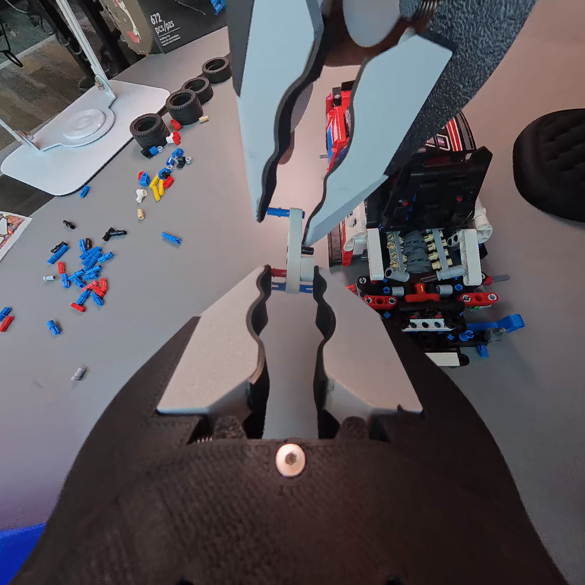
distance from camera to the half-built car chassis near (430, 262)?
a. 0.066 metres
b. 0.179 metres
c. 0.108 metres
b
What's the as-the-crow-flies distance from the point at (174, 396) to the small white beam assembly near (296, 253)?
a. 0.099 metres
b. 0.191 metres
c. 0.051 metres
a
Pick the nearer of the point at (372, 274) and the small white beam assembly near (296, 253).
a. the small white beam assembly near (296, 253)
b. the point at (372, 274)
a
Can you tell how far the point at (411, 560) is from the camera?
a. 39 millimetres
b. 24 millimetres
a
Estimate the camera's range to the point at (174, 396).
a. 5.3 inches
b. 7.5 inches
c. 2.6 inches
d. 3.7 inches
c
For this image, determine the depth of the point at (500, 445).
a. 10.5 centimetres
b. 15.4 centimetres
b
